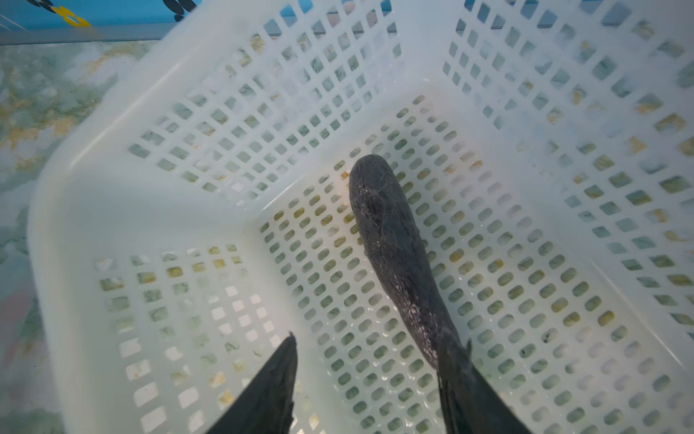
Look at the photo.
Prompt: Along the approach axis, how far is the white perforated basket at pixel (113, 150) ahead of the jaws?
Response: about 5.9 cm

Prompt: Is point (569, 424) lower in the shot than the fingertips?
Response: yes

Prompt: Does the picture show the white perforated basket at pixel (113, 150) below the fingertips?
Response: no

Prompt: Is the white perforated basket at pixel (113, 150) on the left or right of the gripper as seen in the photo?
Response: left

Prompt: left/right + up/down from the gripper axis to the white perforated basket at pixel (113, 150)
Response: 12.6 cm left and 5.9 cm up

